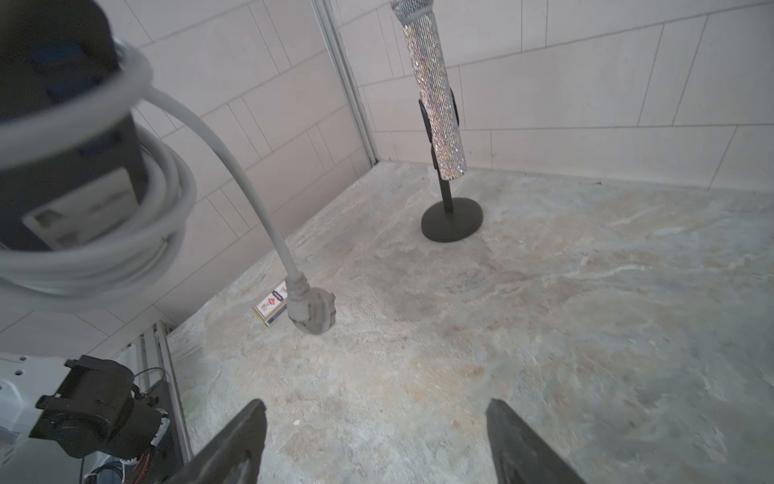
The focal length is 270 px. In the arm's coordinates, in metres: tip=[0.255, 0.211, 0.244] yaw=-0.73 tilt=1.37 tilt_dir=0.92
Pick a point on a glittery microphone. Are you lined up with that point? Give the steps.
Glittery microphone: pixel (420, 51)
Spot straight below the gripper: below the picture
Offset right in the picture ~ 0.070 m
Offset up in the picture ~ 0.355 m
Picture right, in the arm's axes = (cos(yaw), sin(yaw)) = (cos(-0.73), sin(-0.73)) = (0.745, -0.667)
Picture up, in the arm's axes = (-sin(yaw), cos(yaw)) = (0.667, 0.745)
Move = offset right * picture right + offset up * picture up = 0.070 * (0.745, -0.667) + 0.355 * (0.667, 0.745) = (0.289, 0.218) m
Goal = tip + move = (0.255, 0.211) + (0.289, 0.218) = (0.544, 0.429) m
Length of the move = sqrt(0.289**2 + 0.218**2) = 0.362 m
Lined up (within 0.02 m)? 0.362 >= 0.02, so no
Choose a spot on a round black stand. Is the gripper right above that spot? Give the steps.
Round black stand: pixel (444, 227)
Spot straight below the gripper: below the picture
Offset right in the picture ~ 0.056 m
Offset up in the picture ~ 0.379 m
Picture right, in the arm's axes = (cos(yaw), sin(yaw)) = (cos(-0.73), sin(-0.73)) = (0.745, -0.667)
Picture up, in the arm's axes = (-sin(yaw), cos(yaw)) = (0.667, 0.745)
Move = offset right * picture right + offset up * picture up = 0.056 * (0.745, -0.667) + 0.379 * (0.667, 0.745) = (0.295, 0.245) m
Goal = tip + move = (0.255, 0.211) + (0.295, 0.245) = (0.550, 0.456) m
Length of the move = sqrt(0.295**2 + 0.245**2) = 0.383 m
Lined up (within 0.02 m)? 0.383 >= 0.02, so no
